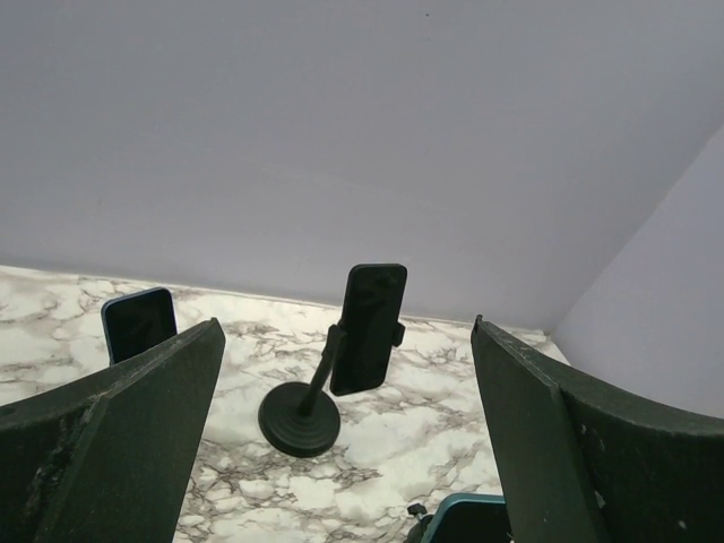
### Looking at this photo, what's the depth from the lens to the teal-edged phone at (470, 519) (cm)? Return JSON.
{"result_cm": 30.1}

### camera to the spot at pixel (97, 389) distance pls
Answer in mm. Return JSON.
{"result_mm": 89}

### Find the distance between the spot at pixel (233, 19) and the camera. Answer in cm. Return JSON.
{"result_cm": 52.2}

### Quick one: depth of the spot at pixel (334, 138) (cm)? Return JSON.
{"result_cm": 64.4}

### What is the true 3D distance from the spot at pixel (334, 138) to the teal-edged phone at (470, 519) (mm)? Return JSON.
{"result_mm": 516}

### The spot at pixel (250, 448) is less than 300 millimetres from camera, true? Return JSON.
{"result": false}

